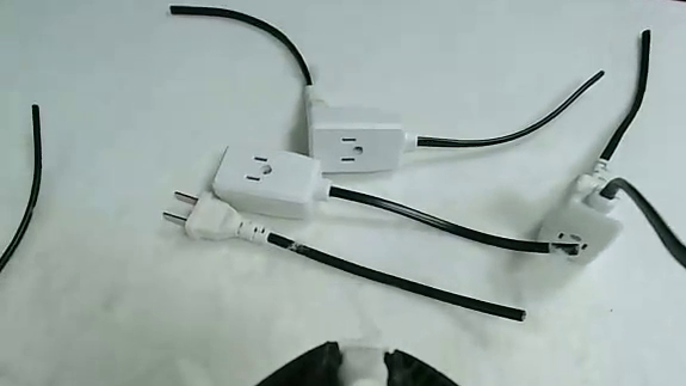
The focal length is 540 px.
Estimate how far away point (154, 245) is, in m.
0.272
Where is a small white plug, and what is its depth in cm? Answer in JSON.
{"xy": [269, 182], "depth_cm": 26.4}
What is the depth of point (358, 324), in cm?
25.6
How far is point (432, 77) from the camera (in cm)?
33.1
